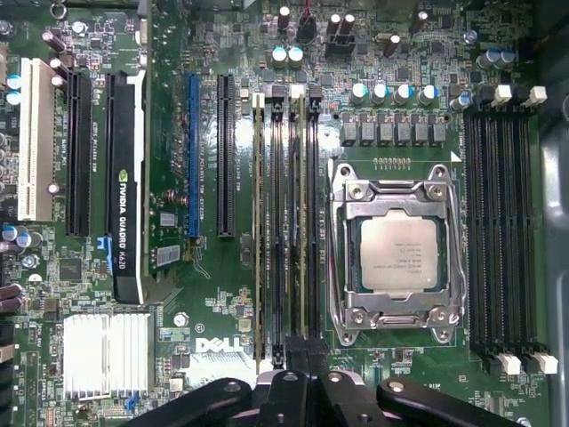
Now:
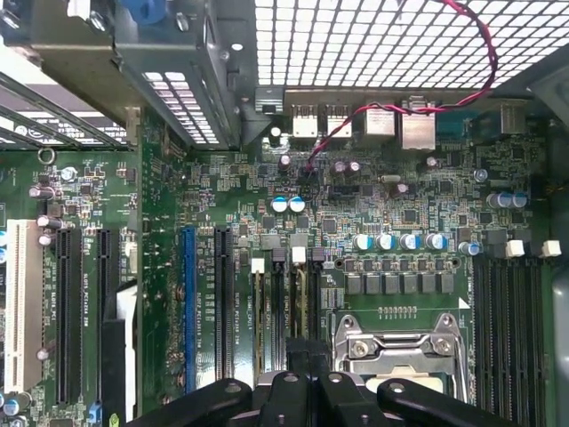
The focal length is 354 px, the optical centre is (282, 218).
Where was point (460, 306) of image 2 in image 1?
[452, 159]
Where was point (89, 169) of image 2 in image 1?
[99, 25]
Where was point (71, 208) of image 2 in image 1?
[81, 61]
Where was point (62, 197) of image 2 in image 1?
[73, 50]
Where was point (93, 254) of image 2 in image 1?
[102, 103]
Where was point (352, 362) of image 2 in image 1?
[349, 204]
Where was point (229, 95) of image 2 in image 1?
out of view
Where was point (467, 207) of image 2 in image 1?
[457, 67]
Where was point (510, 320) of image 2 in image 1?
[500, 172]
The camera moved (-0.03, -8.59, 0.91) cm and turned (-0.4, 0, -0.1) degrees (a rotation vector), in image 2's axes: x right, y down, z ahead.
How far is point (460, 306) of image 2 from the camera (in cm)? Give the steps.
Same point in image 1: (452, 159)
Lens distortion: small
Without the rotation = (452, 159) rotated by (0.4, 0, 0.1) degrees = (452, 157)
Disparity in y = 157 − 306 = -149 px
Pixels from centre = 157 − 218 = -61 px
Depth = (focal length × move down − pixels from centre × move ahead) ÷ disparity = (354 × (-8.59) − (-61) × 0.91) ÷ (-149) = (-3040.86 − (-55.51)) ÷ (-149) = -2985.35 ÷ (-149) = 20.0 cm
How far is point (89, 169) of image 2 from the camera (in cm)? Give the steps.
Same point in image 1: (99, 25)
Lens distortion: small
Without the rotation = (99, 25) rotated by (0.4, 0, 0.1) degrees = (99, 21)
Disparity in y = 21 − 169 = -148 px
Pixels from centre = 21 − 218 = -197 px
Depth = (focal length × move down − pixels from centre × move ahead) ÷ disparity = (354 × (-8.59) − (-197) × 0.91) ÷ (-148) = (-3040.86 − (-179.27)) ÷ (-148) = -2861.59 ÷ (-148) = 19.3 cm
